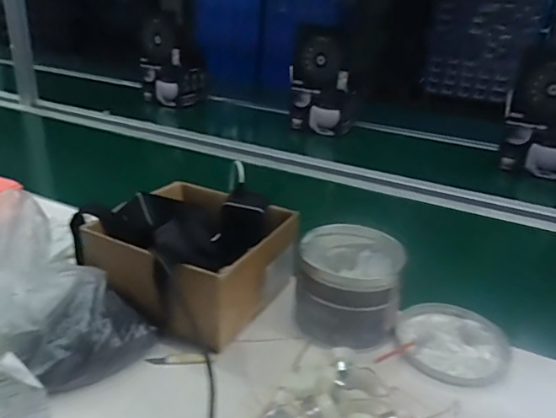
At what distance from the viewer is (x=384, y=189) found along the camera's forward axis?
1.050 metres

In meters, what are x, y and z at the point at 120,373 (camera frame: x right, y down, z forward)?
(-0.163, 0.171, 0.497)

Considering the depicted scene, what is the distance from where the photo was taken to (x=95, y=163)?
4.903 ft

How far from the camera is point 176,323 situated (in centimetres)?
54.3

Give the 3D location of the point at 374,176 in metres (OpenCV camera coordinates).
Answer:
(0.223, -0.075, 1.110)

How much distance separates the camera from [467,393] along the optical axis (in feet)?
1.697

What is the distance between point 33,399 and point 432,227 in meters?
0.820

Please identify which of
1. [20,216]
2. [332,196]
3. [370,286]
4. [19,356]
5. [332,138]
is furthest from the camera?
[332,138]

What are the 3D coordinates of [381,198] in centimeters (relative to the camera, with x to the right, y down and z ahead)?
(22.4, -2.3, 103.9)

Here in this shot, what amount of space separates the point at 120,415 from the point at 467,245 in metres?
0.790

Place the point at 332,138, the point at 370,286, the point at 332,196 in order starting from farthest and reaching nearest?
the point at 332,138
the point at 332,196
the point at 370,286

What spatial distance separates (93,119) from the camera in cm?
140.0

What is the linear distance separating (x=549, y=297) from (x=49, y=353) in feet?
3.157

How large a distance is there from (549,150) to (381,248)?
29.07 inches

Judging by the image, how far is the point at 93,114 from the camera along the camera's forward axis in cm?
139.5

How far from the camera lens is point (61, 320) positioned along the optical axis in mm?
490

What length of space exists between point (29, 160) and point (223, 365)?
50.13 inches

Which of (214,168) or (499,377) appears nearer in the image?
(499,377)

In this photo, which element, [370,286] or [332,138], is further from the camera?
[332,138]

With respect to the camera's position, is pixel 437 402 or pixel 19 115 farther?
pixel 19 115

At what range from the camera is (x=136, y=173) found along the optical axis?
151.7cm

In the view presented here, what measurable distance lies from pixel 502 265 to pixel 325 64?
0.644 m

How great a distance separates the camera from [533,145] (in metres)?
1.133
